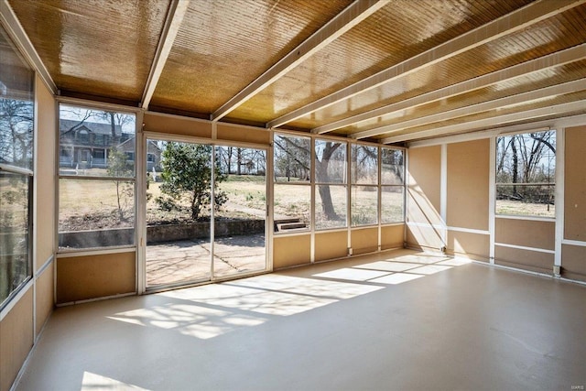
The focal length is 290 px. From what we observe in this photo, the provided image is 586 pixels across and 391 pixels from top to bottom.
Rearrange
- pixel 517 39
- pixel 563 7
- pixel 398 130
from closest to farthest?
pixel 563 7, pixel 517 39, pixel 398 130

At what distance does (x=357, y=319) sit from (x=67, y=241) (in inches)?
151

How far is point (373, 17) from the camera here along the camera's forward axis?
2244mm

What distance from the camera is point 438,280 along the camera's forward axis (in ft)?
16.4

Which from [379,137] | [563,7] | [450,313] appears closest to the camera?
[563,7]

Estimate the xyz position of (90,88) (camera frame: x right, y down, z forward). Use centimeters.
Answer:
(-262, -138, 376)

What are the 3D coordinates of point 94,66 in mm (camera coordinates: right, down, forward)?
(-2121, -1382, 3115)

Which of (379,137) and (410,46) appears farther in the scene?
(379,137)

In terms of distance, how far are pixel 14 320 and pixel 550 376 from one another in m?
4.31

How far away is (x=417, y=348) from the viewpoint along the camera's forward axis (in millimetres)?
2818

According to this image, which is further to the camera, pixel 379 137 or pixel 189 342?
pixel 379 137

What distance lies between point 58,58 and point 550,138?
7.36 m

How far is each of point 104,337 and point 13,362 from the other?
804 millimetres

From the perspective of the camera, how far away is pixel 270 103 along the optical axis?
4363mm

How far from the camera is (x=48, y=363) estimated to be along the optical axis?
2.53m

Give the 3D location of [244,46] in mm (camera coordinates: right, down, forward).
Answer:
(-441, -1369, 2670)

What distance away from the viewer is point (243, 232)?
6.32 meters

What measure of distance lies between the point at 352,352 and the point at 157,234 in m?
5.54

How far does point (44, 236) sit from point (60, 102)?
5.77 feet

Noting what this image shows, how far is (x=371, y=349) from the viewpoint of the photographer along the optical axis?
9.19 feet

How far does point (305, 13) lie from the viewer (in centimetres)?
219

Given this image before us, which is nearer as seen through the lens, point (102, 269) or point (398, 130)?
point (102, 269)

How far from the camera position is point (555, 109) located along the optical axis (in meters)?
4.39
